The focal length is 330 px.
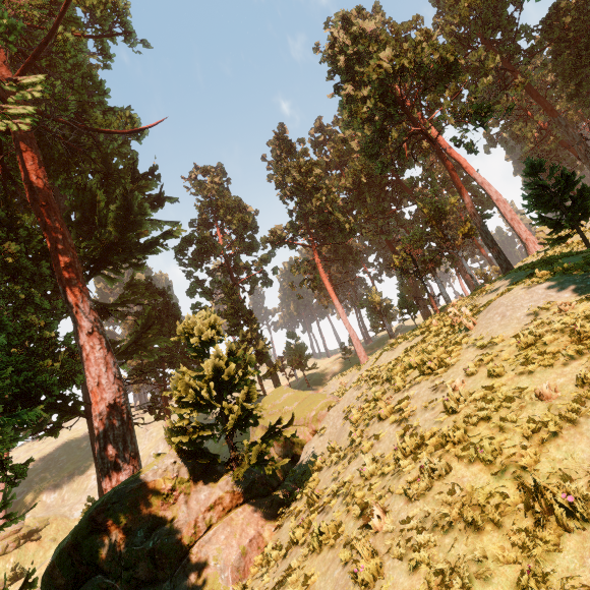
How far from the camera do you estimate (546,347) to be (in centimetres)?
735

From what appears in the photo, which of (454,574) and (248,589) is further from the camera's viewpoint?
(248,589)

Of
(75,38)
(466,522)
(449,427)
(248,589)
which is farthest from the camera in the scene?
(75,38)

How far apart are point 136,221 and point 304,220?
18.5 m

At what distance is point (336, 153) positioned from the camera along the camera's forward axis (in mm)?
48167

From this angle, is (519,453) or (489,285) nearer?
(519,453)

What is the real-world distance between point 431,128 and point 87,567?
118 feet

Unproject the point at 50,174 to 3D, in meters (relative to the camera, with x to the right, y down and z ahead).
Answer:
(-22.75, -11.30, 30.64)

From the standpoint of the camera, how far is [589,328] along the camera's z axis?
6.62 meters

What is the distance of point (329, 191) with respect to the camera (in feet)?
124

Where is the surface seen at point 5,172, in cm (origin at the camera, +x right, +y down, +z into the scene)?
(-1968, -840, 2248)

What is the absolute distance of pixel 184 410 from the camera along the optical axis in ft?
39.1

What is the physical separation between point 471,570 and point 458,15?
172 feet

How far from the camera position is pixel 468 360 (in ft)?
30.4

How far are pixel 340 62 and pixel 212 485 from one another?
1045 inches

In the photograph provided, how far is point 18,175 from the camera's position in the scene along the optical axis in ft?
85.3

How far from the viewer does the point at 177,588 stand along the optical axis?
9.62m

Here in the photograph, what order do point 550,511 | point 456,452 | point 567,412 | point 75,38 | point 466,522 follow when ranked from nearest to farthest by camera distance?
1. point 550,511
2. point 466,522
3. point 567,412
4. point 456,452
5. point 75,38

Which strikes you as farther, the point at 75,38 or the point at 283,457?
the point at 75,38

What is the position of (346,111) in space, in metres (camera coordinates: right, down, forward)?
(3.87, -13.80, 23.93)

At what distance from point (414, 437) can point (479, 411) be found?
1.79m

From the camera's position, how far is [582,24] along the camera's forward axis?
35218 millimetres

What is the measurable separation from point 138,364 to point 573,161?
250 feet
